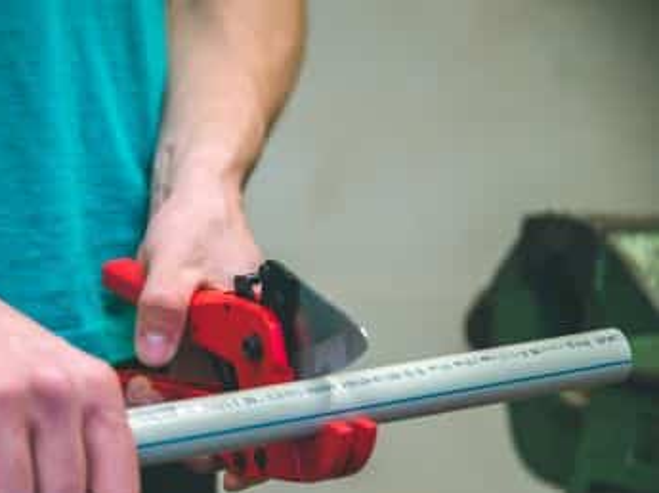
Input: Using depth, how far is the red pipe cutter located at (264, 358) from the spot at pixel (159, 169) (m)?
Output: about 0.187 m
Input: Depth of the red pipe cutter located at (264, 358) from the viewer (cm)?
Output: about 95.6 cm
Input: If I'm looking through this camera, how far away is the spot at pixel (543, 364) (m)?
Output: about 0.996 m
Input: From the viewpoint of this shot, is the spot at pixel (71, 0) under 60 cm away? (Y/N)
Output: N
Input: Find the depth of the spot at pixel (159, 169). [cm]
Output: about 109.2 cm
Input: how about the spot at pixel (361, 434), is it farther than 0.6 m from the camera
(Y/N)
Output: Y
